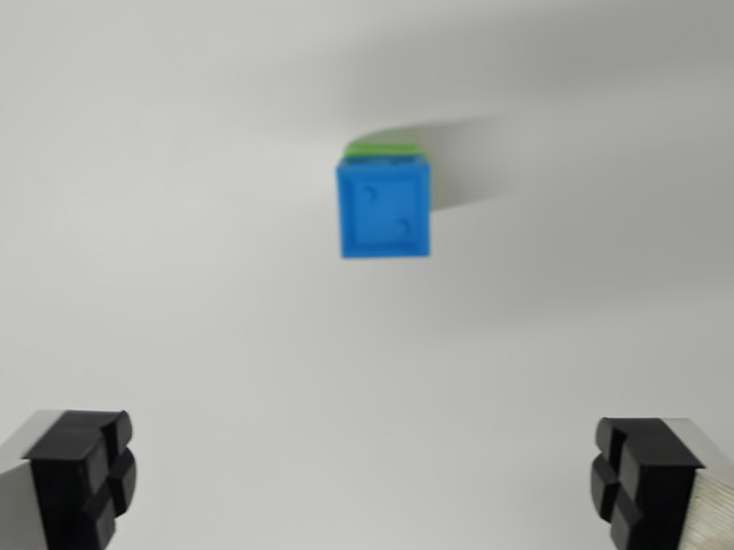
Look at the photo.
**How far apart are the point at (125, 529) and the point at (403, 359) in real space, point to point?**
around 30.1 cm

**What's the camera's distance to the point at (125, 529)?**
around 52.8 cm

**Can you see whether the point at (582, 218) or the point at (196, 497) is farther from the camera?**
the point at (196, 497)

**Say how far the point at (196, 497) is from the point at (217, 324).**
around 16.6 cm

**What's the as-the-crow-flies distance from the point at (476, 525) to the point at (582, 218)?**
around 28.3 cm

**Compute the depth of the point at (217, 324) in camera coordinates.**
around 46.9 cm

